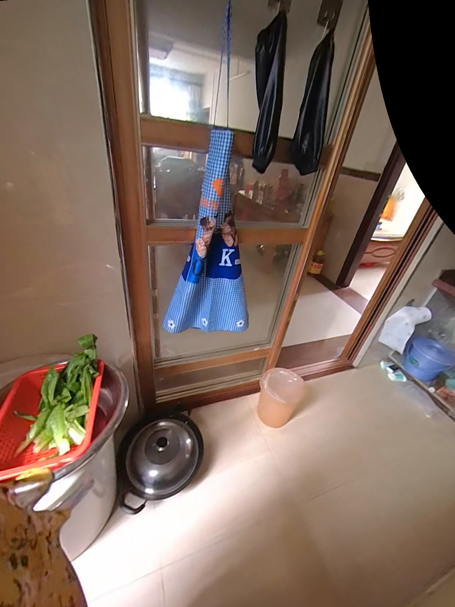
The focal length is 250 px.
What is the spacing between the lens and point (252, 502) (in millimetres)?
1075

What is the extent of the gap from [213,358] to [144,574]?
0.809m

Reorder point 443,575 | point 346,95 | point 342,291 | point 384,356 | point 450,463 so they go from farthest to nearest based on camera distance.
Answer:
1. point 342,291
2. point 384,356
3. point 450,463
4. point 443,575
5. point 346,95

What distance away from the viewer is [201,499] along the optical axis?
3.473 feet

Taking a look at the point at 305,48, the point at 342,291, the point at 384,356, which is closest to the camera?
the point at 305,48

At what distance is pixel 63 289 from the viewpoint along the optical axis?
128.7cm

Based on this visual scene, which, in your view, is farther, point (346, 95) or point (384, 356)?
point (384, 356)

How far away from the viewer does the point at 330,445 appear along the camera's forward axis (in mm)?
1316

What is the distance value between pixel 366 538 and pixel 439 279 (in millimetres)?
1375

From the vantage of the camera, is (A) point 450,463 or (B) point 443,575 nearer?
(B) point 443,575

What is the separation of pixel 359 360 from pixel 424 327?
1.552 ft

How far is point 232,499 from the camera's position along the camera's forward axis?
1080 millimetres

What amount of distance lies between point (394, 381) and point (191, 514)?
59.67 inches

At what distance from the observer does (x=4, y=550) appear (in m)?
0.173

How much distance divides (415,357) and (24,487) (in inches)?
80.15

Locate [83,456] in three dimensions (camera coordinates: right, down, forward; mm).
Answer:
(-307, 327, 527)

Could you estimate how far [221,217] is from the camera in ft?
2.638

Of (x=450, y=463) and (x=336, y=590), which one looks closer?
(x=336, y=590)

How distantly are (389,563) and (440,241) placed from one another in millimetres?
1462

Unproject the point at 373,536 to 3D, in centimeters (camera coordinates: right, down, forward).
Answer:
(60.5, 96.4, 102.3)

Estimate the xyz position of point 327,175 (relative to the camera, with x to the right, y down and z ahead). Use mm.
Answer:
(369, -471, 912)

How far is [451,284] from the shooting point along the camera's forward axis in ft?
4.845

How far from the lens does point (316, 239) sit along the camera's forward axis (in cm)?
262.3
